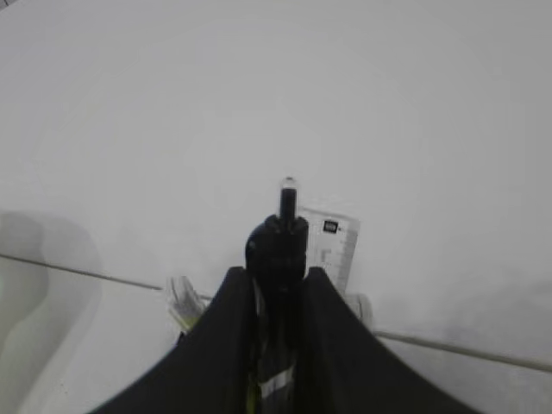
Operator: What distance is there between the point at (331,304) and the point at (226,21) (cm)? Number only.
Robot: 61.9
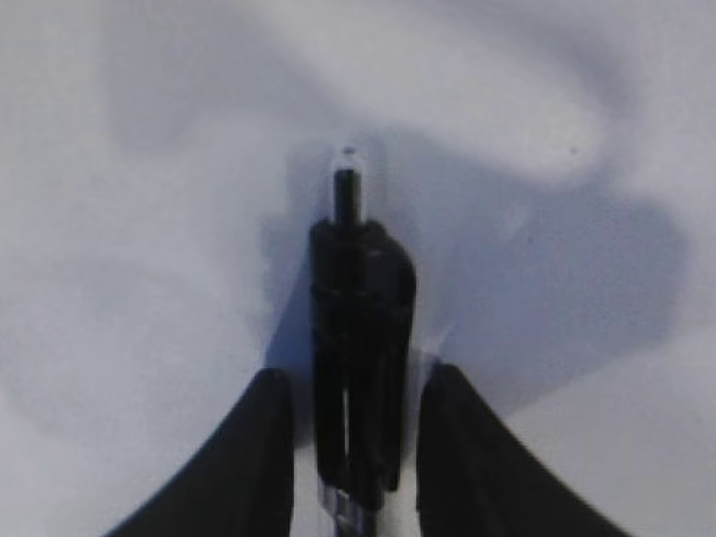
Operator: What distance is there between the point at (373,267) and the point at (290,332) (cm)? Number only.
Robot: 2.2
